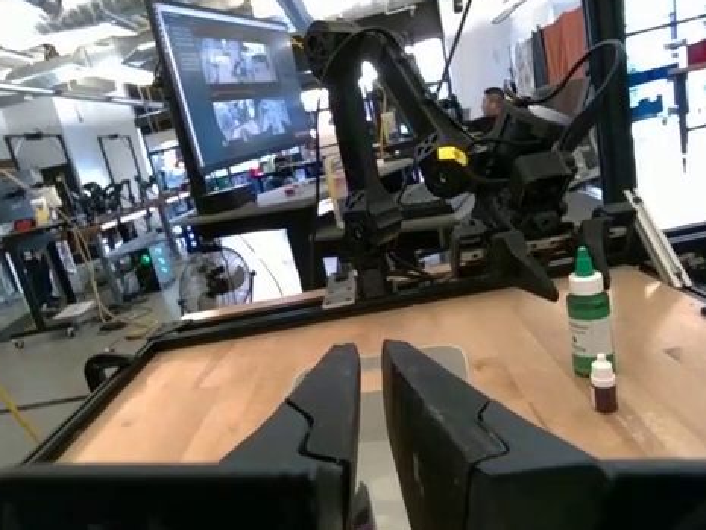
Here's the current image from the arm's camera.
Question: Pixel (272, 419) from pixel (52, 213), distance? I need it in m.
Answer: 4.55

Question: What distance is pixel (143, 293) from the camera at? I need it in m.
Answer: 4.54

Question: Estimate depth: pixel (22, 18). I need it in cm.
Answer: 378

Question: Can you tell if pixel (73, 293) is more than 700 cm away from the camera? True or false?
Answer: false

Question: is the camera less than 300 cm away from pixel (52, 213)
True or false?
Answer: false

